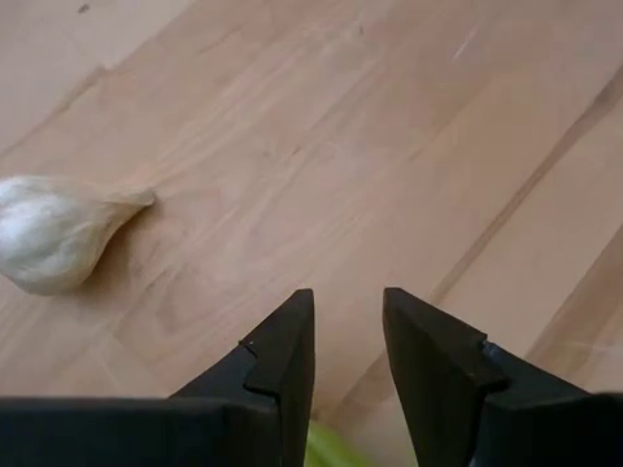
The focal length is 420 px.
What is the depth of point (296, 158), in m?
0.198
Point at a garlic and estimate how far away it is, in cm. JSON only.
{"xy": [46, 219], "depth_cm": 15.0}
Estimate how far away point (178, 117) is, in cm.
20.1
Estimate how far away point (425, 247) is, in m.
0.190
